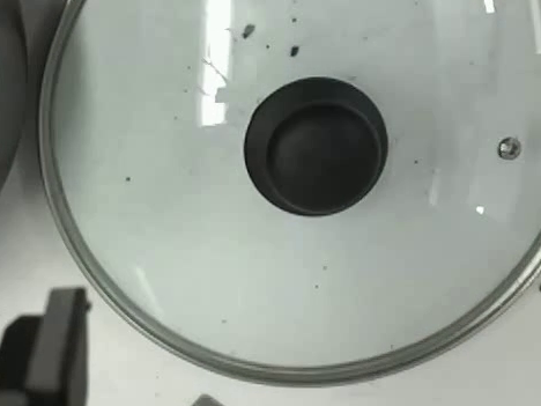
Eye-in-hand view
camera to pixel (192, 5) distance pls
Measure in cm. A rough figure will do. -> 39 cm
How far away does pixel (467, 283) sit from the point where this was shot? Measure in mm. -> 416 mm
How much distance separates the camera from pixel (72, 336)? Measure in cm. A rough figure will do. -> 13 cm
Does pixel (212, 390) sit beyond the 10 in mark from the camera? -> yes
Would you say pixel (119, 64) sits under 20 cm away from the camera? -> no
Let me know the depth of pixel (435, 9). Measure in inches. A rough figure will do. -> 15 in
